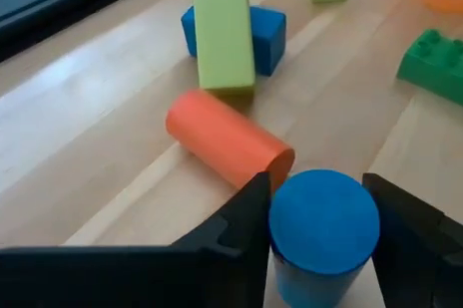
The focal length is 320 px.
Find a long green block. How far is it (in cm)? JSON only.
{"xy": [460, 72], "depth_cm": 18.7}
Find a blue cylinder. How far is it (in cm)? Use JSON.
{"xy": [322, 212], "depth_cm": 8.3}
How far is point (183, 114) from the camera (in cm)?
15.3
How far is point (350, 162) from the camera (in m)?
0.170
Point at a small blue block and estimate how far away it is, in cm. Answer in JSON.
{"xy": [267, 19], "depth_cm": 19.8}
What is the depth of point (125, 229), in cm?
14.6
